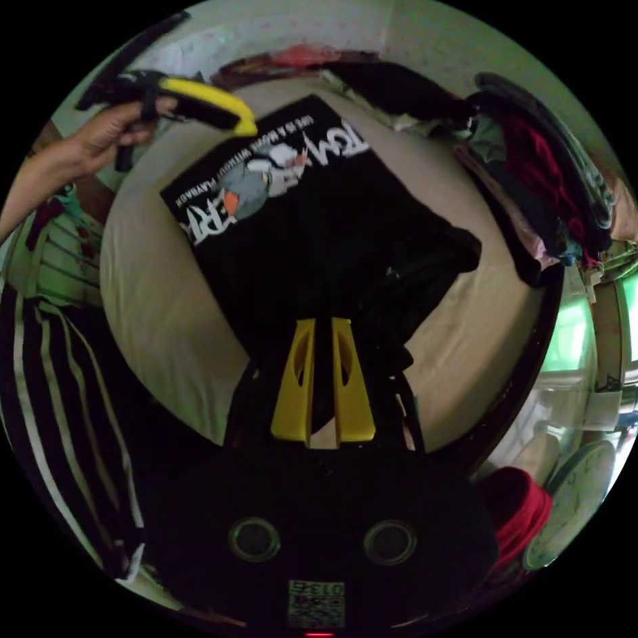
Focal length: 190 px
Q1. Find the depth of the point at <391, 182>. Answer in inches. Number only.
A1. 9.2

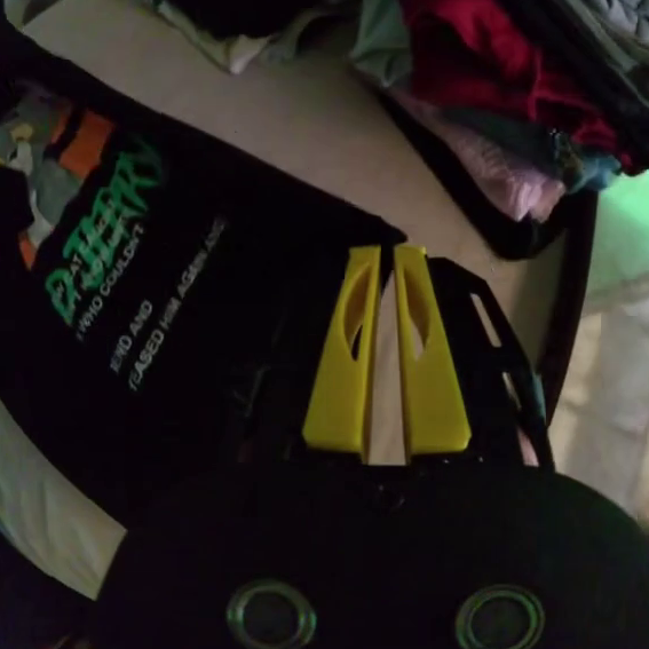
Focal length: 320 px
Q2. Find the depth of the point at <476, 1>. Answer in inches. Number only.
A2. 5.1

